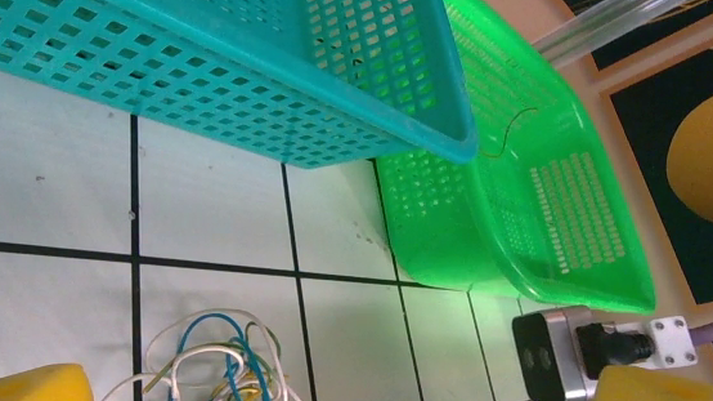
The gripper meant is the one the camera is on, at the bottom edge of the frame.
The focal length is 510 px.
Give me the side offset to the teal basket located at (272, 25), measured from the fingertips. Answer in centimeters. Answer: Left: 4.7 centimeters.
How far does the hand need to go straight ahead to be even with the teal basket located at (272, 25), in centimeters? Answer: Roughly 31.6 centimeters.
